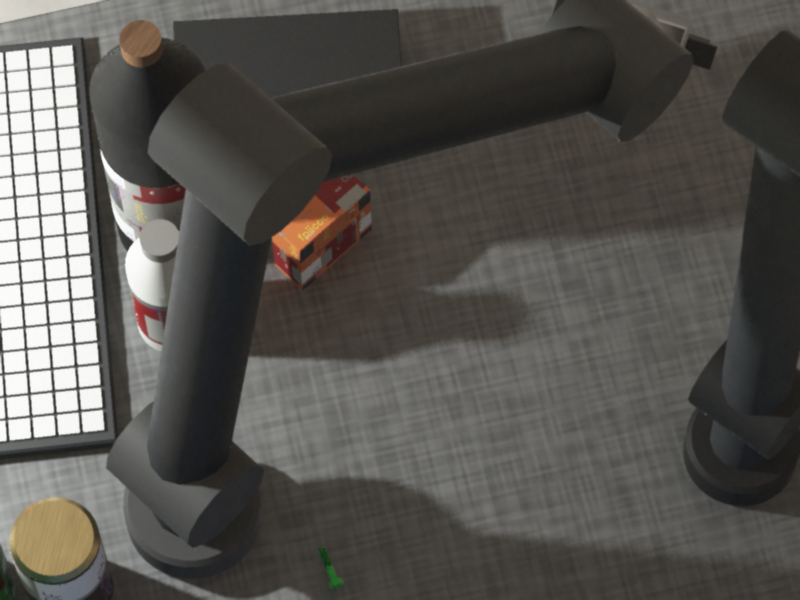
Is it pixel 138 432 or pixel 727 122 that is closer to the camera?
pixel 727 122

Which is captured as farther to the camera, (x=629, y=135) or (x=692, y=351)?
(x=692, y=351)

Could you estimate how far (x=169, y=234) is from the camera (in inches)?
94.63

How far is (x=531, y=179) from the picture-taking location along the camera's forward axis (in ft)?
8.505

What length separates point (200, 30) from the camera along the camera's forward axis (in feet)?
8.501

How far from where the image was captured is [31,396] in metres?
2.502

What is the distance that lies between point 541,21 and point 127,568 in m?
0.576

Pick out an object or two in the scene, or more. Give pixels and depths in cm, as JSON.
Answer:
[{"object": "can", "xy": [60, 552], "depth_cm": 234.0}, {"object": "bolt", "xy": [330, 569], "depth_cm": 245.3}]

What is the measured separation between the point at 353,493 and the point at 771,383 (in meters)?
0.373

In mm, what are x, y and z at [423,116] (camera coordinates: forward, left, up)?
(2114, -15, 121)

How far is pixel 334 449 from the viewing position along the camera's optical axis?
250.1 cm

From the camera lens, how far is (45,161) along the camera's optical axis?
2.584m

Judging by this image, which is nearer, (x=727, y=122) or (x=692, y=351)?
(x=727, y=122)

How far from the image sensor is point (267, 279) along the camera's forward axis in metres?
2.559

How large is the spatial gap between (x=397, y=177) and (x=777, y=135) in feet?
2.446

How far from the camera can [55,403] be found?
2.503 meters

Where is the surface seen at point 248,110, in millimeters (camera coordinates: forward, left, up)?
(2014, 95, 119)

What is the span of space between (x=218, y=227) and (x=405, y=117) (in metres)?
0.146
